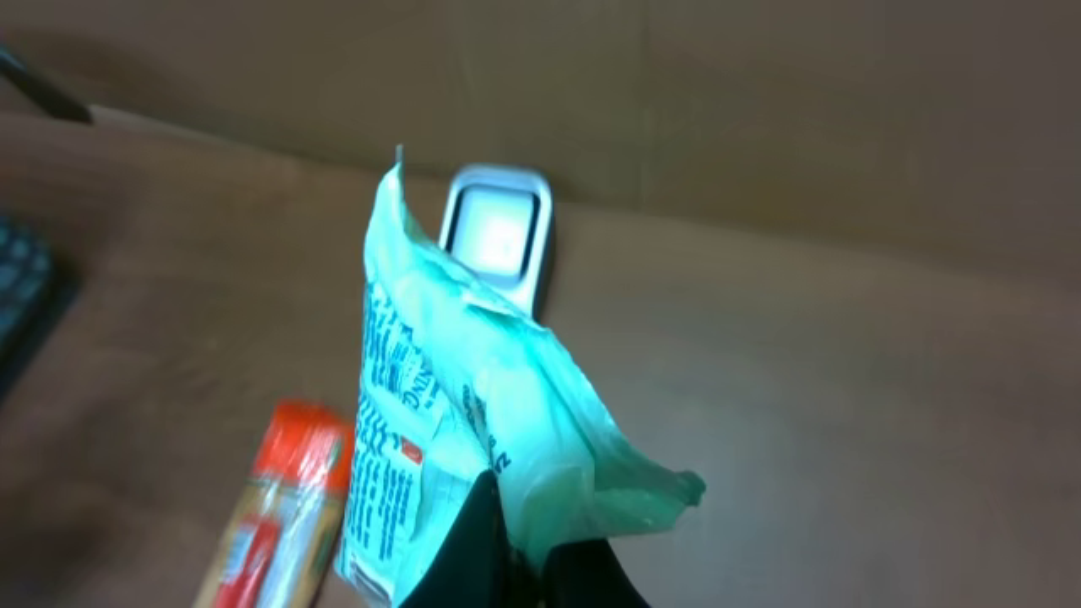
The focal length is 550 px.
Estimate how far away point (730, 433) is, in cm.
42.1
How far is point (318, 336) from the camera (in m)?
0.515
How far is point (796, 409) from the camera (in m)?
0.421
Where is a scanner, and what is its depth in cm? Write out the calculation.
Position in the image: (497, 227)
Endpoints: (442, 228), (552, 248)
Size in pixels = sqrt((552 - 442)**2 + (248 - 228)**2) = 112 px
Real size ~ 9.3 cm
Depth = focal length * real size / size in pixels = 550 * 9.3 / 112 = 45.7 cm
